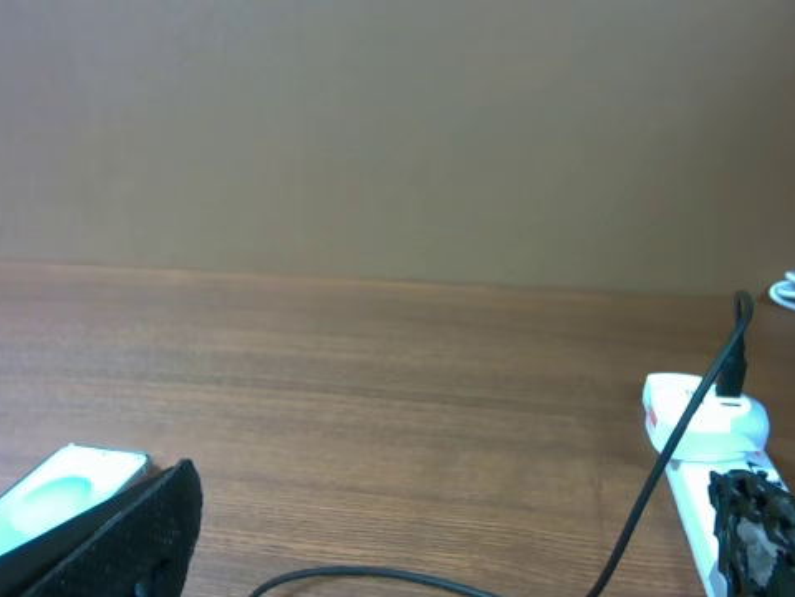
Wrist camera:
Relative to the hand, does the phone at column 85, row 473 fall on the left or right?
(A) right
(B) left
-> B
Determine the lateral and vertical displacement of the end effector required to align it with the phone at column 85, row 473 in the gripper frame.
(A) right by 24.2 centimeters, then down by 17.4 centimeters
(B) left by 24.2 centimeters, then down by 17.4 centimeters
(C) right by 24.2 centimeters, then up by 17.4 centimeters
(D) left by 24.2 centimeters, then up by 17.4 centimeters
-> B
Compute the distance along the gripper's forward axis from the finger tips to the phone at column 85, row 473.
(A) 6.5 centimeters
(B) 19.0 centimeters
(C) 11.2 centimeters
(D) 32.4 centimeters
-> B
